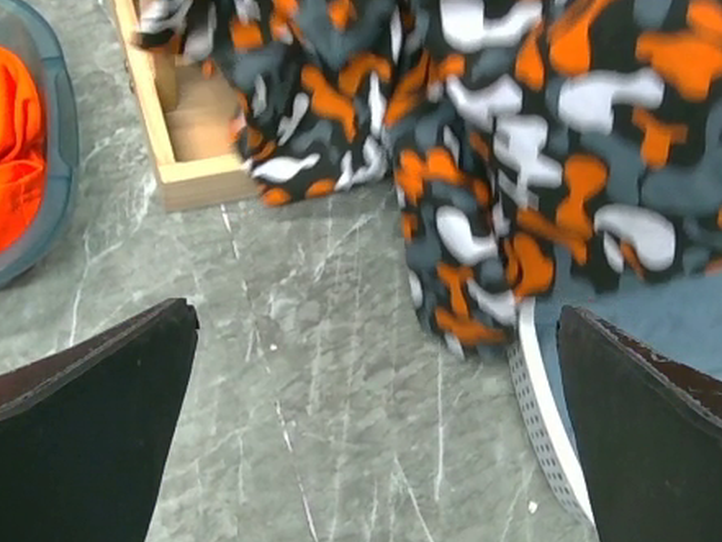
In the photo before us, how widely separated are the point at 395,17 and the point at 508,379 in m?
0.311

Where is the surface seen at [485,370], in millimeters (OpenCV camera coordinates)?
(107, 85, 549)

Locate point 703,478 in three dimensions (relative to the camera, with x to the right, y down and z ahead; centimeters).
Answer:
(4.2, 2.6, 7.7)

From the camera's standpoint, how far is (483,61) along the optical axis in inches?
13.77

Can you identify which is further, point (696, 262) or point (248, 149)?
point (248, 149)

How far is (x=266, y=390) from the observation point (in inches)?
19.84

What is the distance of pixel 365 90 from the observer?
1.591ft

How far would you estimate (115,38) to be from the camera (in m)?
0.591

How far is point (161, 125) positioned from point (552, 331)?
14.15 inches

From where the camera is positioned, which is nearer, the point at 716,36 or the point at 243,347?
the point at 716,36

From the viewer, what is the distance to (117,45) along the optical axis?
58.9 cm

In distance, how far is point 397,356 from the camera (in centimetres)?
53.7

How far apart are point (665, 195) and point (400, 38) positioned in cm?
22.8

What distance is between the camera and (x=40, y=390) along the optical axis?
9.4 centimetres

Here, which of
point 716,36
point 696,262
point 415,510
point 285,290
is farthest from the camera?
point 285,290

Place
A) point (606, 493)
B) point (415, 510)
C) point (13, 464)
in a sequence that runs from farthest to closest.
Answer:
point (415, 510)
point (606, 493)
point (13, 464)

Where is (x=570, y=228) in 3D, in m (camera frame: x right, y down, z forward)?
(0.121, -0.025, 0.363)

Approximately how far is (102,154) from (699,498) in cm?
54.9

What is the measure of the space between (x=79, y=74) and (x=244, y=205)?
0.188 m

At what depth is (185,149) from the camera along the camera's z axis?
1.829 feet

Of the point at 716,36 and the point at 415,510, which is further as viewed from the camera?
the point at 415,510

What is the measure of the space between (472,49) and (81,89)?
14.66 inches

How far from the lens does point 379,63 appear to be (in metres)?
0.467
